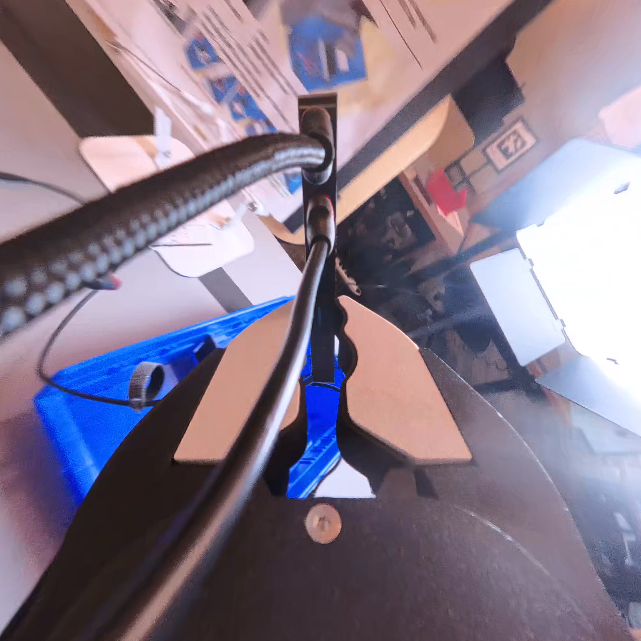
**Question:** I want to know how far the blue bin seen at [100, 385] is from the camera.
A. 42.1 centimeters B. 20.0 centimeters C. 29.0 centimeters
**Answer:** C

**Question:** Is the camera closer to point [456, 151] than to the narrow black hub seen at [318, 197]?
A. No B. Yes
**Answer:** A

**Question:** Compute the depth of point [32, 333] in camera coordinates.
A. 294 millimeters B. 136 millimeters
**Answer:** A

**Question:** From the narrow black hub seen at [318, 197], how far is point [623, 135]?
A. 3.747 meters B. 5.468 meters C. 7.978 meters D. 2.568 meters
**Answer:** D

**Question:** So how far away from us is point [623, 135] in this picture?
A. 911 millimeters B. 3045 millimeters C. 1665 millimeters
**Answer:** C

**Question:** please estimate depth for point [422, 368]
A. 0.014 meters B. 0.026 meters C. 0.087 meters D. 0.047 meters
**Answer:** C

